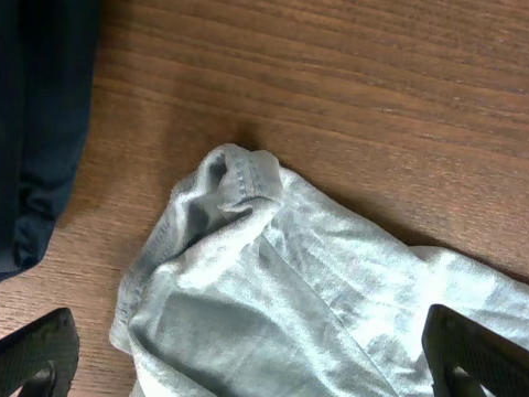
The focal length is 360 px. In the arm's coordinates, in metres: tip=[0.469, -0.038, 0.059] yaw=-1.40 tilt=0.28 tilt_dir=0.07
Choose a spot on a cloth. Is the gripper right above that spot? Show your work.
Cloth: at (278, 297)
Where the gripper would land: (248, 253)
Offset right in the picture ~ 0.014 m
Offset up in the picture ~ -0.022 m
Picture right, in the arm's axes = (cos(yaw), sin(yaw)) = (cos(-1.40), sin(-1.40)) = (0.170, -0.985)
Picture up, in the arm's axes = (-sin(yaw), cos(yaw)) = (0.985, 0.170)
Move = offset right * picture right + offset up * picture up = 0.014 * (0.170, -0.985) + (-0.022) * (0.985, 0.170) = (-0.019, -0.018) m
Goal = tip + move = (0.469, -0.038) + (-0.019, -0.018) = (0.450, -0.056) m
Distance to move = sqrt((-0.019)**2 + (-0.018)**2) = 0.026 m
Lined up (within 0.02 m)? 0.026 >= 0.02, so no
